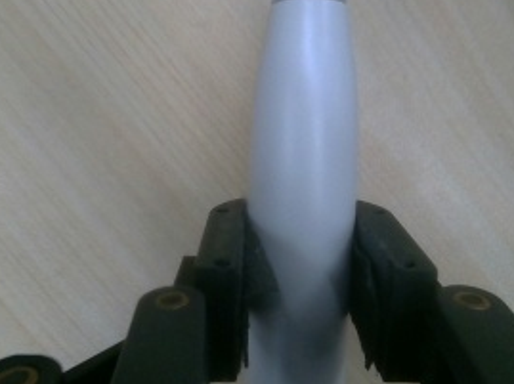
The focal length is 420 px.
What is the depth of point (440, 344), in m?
0.065
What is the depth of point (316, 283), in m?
0.089
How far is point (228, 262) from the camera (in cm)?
7.5
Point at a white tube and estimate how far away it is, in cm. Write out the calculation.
Location: (300, 199)
Endpoints: (249, 204), (354, 204)
Span in the image = 354 - 249 = 105 px
True span ~ 2.3 cm
Depth = focal length * true span / span in the image = 420 * 2.3 / 105 = 9.2 cm
